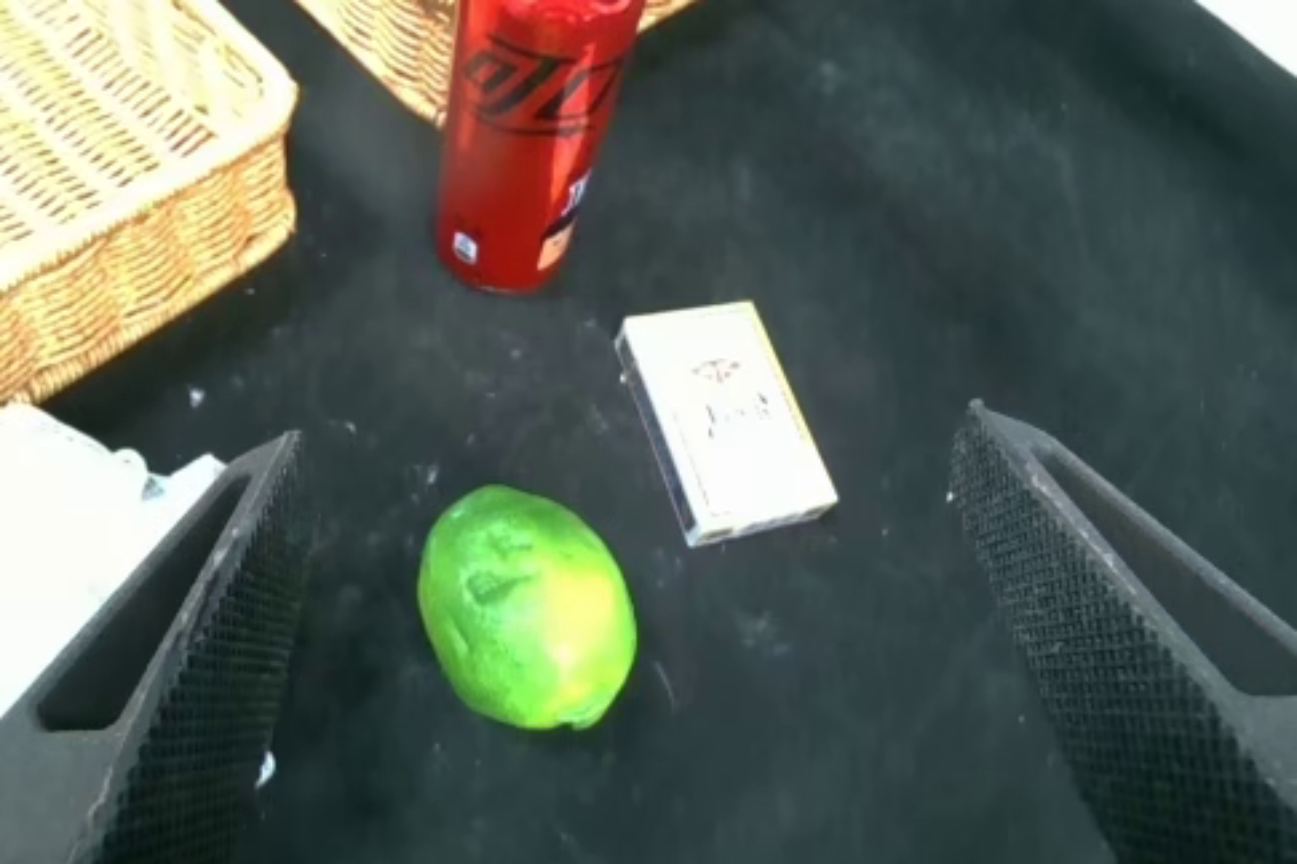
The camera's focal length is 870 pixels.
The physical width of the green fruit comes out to 71 millimetres.
